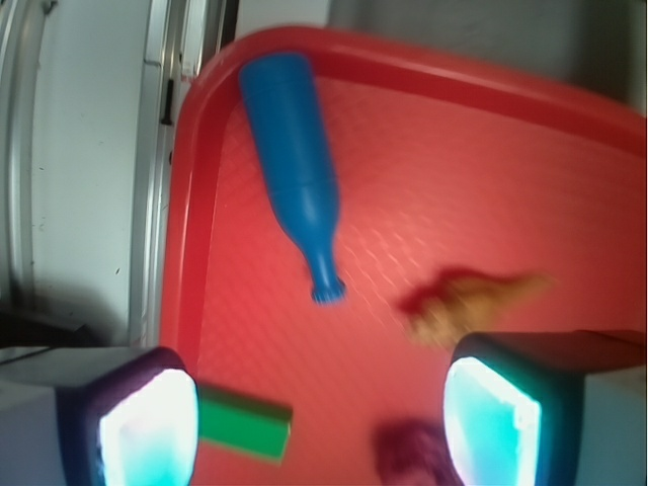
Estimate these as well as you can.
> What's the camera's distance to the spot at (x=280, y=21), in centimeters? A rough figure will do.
Approx. 17 centimeters.
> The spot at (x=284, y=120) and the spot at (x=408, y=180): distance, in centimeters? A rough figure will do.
Approx. 8 centimeters.
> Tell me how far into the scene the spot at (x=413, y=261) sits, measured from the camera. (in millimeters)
Approx. 198 millimeters.
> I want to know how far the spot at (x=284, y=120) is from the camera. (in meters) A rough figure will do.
Approx. 0.16 meters.
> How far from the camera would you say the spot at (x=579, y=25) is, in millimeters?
Approx. 171 millimeters.
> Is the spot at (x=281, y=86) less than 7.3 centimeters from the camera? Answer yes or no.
No.
